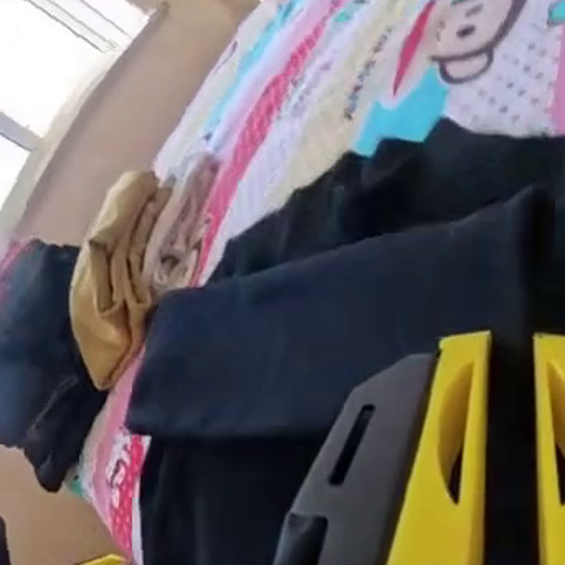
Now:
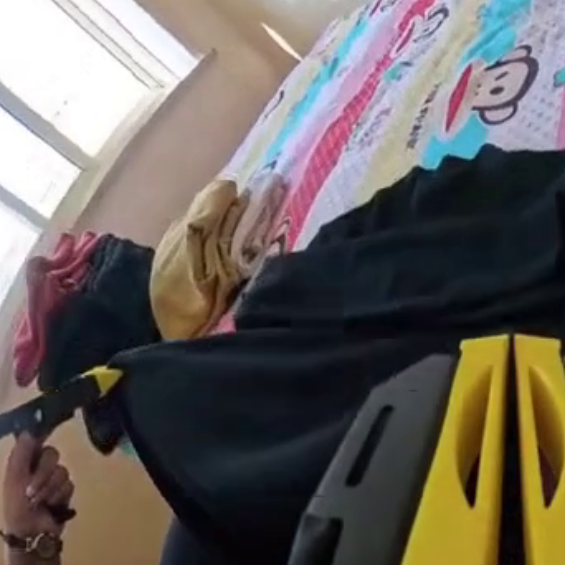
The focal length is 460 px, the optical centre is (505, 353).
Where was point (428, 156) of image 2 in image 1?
[366, 134]
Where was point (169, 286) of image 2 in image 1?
[84, 310]
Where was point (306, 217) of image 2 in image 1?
[225, 215]
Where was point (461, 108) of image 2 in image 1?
[416, 58]
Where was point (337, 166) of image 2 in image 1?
[265, 142]
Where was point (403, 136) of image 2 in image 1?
[341, 100]
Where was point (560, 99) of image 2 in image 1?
[559, 45]
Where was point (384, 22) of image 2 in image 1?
out of view
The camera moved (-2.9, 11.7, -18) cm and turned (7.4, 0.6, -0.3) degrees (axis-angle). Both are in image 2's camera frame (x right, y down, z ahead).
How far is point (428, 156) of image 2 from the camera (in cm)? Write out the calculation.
Match in image 1: (366, 134)
Lens distortion: too large to triangulate
Depth by eye ≈ 60.5 cm
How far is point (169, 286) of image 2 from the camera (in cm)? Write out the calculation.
Match in image 1: (84, 310)
Lens distortion: too large to triangulate
Depth by eye ≈ 68.3 cm
